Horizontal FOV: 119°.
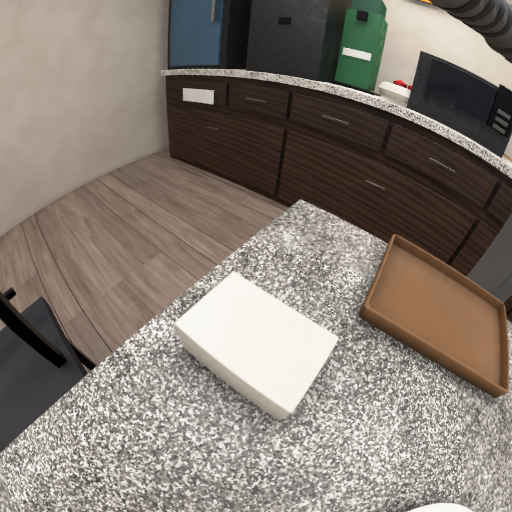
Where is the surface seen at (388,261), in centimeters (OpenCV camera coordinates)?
(20.3, 0.8, 33.9)

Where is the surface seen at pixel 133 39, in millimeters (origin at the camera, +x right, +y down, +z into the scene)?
(-1097, -1939, 1390)

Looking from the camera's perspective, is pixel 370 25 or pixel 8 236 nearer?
pixel 370 25

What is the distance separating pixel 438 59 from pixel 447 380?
144.9 centimetres

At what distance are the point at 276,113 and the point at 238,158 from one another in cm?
49.8

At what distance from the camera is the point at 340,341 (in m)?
0.248

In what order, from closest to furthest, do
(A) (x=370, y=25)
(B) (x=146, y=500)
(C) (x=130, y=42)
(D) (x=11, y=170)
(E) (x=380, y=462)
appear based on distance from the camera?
(B) (x=146, y=500)
(E) (x=380, y=462)
(A) (x=370, y=25)
(D) (x=11, y=170)
(C) (x=130, y=42)

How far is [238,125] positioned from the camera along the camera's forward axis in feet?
5.155

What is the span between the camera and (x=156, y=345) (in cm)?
22.7

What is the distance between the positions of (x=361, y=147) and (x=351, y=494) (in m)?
1.426

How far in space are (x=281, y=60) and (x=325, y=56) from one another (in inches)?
10.57

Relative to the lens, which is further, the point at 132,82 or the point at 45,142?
the point at 132,82

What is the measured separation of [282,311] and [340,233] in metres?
0.222

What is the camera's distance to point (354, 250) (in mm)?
357

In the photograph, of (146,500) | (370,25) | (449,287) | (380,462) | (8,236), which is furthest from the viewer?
(8,236)

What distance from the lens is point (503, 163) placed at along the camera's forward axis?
2.243 ft

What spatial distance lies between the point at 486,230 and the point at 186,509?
156.0 centimetres

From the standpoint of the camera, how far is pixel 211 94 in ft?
4.940

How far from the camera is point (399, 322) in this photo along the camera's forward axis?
262mm

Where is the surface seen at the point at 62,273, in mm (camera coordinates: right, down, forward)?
(-1148, 104, 1139)

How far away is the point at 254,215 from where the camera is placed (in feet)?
5.420

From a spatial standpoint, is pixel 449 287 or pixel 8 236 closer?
pixel 449 287

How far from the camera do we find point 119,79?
61.50 inches
